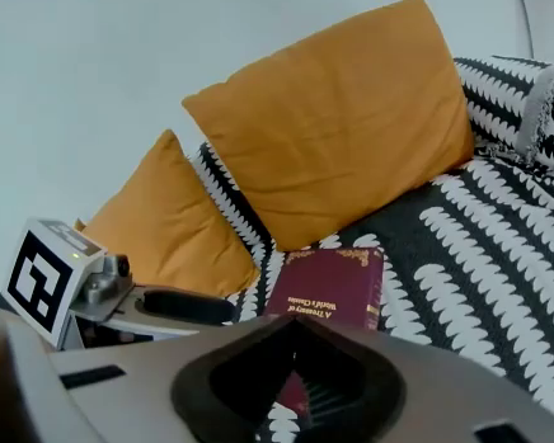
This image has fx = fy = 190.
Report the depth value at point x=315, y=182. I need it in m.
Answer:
That's 0.317m.
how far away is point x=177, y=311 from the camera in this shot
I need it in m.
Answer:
0.183m or so.
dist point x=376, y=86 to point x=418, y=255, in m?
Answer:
~0.270m
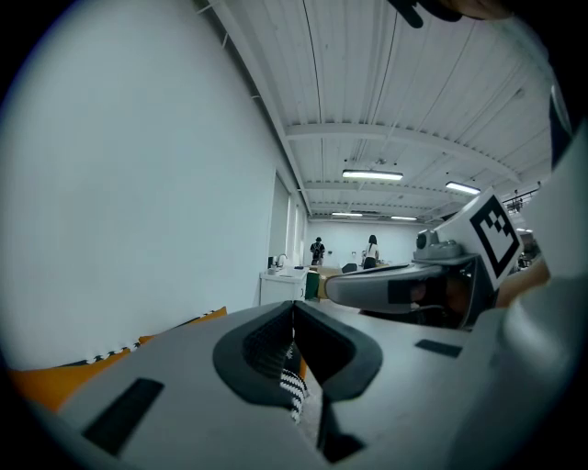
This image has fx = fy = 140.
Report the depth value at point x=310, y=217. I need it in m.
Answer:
That's 4.849m.
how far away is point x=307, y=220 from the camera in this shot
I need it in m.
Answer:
4.963m or so.
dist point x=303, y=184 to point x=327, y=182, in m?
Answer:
~0.619m
